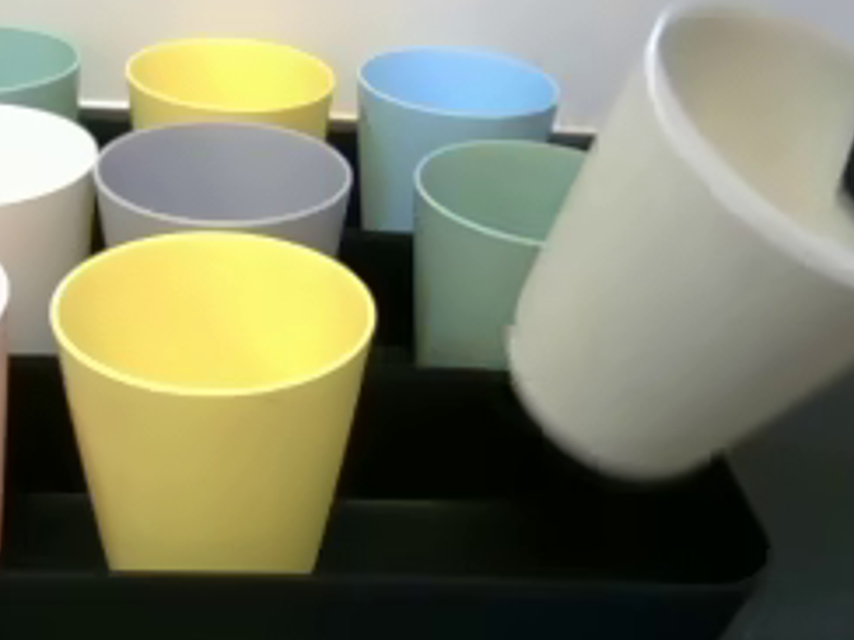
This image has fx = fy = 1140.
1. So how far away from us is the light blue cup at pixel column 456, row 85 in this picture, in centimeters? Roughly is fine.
approximately 45 cm
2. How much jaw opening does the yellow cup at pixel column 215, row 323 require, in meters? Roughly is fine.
approximately 0.06 m
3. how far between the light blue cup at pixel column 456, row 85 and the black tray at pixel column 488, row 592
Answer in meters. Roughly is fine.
approximately 0.25 m
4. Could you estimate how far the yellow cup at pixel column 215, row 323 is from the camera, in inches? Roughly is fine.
approximately 12 in
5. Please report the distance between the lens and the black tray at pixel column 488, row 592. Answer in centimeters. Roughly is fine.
approximately 27 cm
